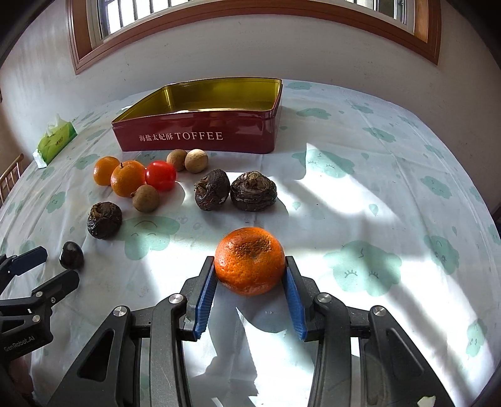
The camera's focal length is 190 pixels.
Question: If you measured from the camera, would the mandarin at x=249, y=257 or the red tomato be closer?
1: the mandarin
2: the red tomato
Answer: 1

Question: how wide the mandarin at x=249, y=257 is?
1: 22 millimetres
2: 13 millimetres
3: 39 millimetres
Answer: 3

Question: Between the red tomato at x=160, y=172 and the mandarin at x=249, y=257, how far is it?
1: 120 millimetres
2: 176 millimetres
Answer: 1

